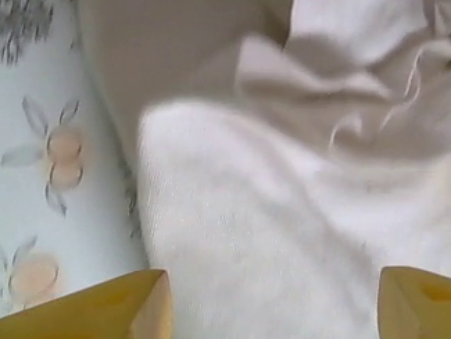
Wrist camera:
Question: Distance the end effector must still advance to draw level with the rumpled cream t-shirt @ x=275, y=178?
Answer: 3.0 inches

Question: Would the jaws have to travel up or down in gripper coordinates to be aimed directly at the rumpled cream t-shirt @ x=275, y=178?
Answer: Down

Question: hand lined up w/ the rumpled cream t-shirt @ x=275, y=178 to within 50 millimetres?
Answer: Yes

